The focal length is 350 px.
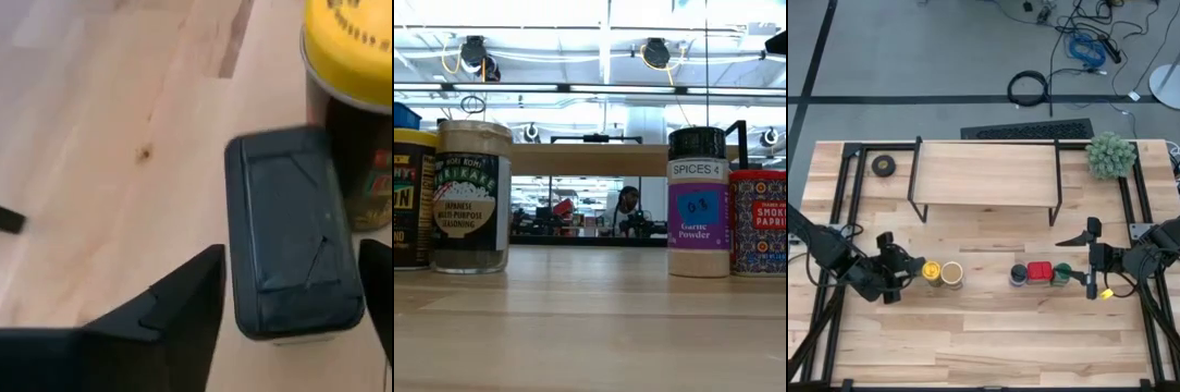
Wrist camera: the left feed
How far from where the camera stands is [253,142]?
103 millimetres

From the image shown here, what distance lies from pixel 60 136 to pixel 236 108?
0.11 meters

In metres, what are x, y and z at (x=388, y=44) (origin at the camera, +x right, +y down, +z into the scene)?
(0.041, -0.033, 0.070)

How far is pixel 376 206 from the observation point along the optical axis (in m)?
0.13

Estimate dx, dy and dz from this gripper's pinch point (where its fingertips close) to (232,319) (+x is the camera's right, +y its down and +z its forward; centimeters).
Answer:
(-1.3, 3.6, 5.4)

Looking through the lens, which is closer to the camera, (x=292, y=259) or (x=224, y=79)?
(x=292, y=259)

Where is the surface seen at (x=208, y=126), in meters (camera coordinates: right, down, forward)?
(0.008, -0.040, 0.206)

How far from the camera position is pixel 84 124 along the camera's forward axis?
232mm

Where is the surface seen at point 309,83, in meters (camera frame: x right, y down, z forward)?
(0.031, -0.031, 0.094)

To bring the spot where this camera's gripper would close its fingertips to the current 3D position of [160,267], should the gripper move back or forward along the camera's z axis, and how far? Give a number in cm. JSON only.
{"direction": "forward", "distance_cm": 7.5}

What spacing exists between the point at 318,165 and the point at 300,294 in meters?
0.04

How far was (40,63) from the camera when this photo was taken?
266 millimetres

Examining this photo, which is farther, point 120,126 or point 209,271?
point 120,126

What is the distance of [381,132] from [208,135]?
0.13m

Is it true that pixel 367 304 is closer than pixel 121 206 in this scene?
Yes

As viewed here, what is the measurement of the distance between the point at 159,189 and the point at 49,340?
160 millimetres

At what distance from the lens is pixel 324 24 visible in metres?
0.08

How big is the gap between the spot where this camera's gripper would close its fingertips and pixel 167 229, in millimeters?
93

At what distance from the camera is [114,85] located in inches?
9.40

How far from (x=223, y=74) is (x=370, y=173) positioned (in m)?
0.14

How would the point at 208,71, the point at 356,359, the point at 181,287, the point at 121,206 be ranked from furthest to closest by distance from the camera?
the point at 208,71 > the point at 121,206 > the point at 356,359 > the point at 181,287

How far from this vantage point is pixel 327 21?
76mm

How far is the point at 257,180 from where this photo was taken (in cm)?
9.8

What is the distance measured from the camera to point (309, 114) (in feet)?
0.35

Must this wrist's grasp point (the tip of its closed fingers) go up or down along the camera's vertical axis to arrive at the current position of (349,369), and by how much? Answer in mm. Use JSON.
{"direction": "down", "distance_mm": 53}

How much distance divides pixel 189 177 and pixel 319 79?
0.388ft

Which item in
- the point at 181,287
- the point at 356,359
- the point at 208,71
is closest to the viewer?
the point at 181,287
